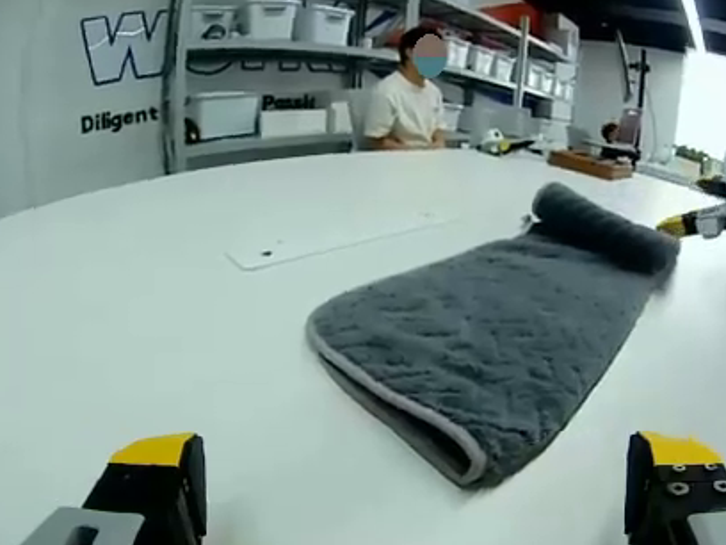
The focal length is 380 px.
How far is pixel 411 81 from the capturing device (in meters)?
1.675

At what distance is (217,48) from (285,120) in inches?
27.03

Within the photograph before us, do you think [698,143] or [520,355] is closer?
[520,355]

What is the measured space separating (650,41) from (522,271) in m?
6.584

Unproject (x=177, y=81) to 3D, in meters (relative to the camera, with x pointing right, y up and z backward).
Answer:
(-0.944, 0.923, -1.522)

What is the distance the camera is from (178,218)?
1.589 ft

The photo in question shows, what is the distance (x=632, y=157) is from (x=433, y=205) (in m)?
1.845

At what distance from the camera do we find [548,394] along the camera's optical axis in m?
0.172

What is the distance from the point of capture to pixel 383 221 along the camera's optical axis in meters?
0.470

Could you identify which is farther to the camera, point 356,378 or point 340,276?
point 340,276

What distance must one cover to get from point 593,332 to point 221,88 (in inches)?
103.60

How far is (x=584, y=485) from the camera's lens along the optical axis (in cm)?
12.9

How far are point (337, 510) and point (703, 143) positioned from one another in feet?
20.891

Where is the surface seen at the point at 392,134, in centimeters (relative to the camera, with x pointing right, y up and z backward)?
(13.1, 66.9, -174.5)

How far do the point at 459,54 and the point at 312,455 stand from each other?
128.38 inches

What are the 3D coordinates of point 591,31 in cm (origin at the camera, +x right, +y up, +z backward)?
(346.8, 388.1, -424.0)

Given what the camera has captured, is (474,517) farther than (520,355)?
No

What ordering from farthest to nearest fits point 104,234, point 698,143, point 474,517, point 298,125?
1. point 698,143
2. point 298,125
3. point 104,234
4. point 474,517

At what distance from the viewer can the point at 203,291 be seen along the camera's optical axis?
0.294 meters

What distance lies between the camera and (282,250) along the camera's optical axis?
1.226 feet

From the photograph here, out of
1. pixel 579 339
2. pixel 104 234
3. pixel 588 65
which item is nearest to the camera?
pixel 579 339

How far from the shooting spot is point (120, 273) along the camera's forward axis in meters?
0.319

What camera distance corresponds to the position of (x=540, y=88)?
3474 mm
